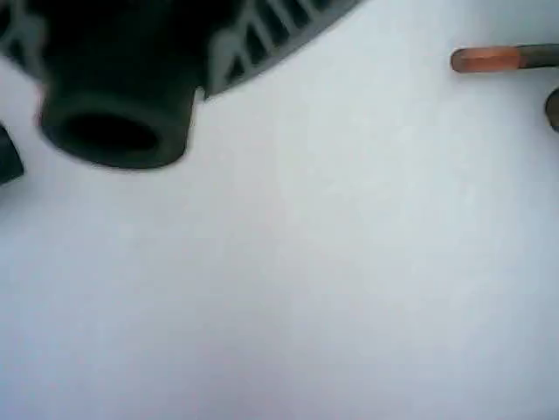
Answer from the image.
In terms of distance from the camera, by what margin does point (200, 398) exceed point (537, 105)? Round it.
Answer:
Around 6 centimetres.
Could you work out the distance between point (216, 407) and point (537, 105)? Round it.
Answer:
Around 32 centimetres.
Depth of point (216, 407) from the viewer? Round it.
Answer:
Around 31 centimetres.
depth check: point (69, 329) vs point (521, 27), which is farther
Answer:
Point (69, 329).
